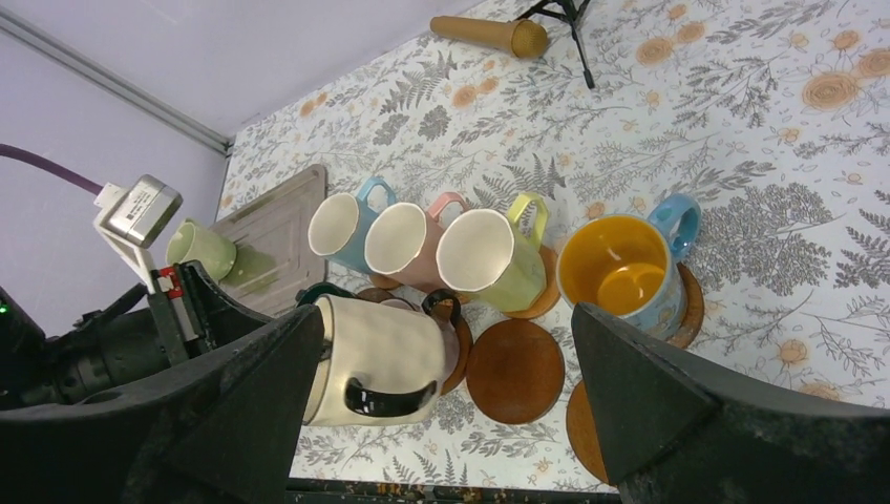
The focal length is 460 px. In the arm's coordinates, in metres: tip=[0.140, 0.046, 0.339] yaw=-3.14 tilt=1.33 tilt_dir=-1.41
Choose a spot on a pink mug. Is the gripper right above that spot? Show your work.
Pink mug: at (406, 230)
Spot straight below the gripper: (646, 401)
Gap right in the picture ~ -0.199 m
Gap up in the picture ~ 0.181 m
Picture right, in the arm's axes = (cos(yaw), sin(yaw)) = (cos(-3.14), sin(-3.14)) = (-1.000, -0.002)
Picture up, in the arm's axes = (-sin(yaw), cos(yaw)) = (0.002, -1.000)
Move = gap right * picture right + gap up * picture up = -0.199 * (-1.000, -0.002) + 0.181 * (0.002, -1.000) = (0.199, -0.181) m
Target = tip + move = (0.140, 0.046) + (0.199, -0.181) = (0.339, -0.135) m
Distance to move = sqrt(0.199**2 + (-0.181)**2) = 0.269 m
Lined up (within 0.02 m)? 0.269 >= 0.02, so no
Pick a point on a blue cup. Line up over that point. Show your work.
Blue cup: at (344, 215)
Spot straight below the gripper: (646, 401)
Gap right in the picture ~ -0.290 m
Gap up in the picture ~ 0.222 m
Picture right, in the arm's axes = (cos(yaw), sin(yaw)) = (cos(-3.14), sin(-3.14)) = (-1.000, -0.002)
Picture up, in the arm's axes = (-sin(yaw), cos(yaw)) = (0.002, -1.000)
Move = gap right * picture right + gap up * picture up = -0.290 * (-1.000, -0.002) + 0.222 * (0.002, -1.000) = (0.290, -0.221) m
Target = tip + move = (0.140, 0.046) + (0.290, -0.221) = (0.430, -0.175) m
Distance to move = sqrt(0.290**2 + (-0.221)**2) = 0.365 m
Lined up before moving (within 0.02 m)? 0.365 >= 0.02, so no
